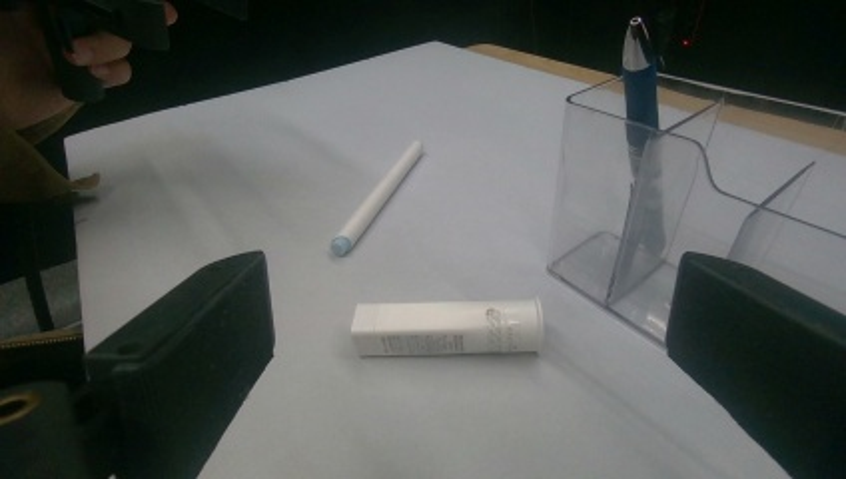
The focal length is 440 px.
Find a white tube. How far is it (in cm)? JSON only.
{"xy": [467, 326], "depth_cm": 19.6}
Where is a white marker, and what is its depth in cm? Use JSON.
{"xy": [368, 210], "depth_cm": 29.8}
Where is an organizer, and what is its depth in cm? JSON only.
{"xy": [735, 164], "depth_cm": 19.8}
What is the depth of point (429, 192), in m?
0.330
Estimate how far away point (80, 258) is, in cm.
29.1
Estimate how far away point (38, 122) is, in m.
0.321
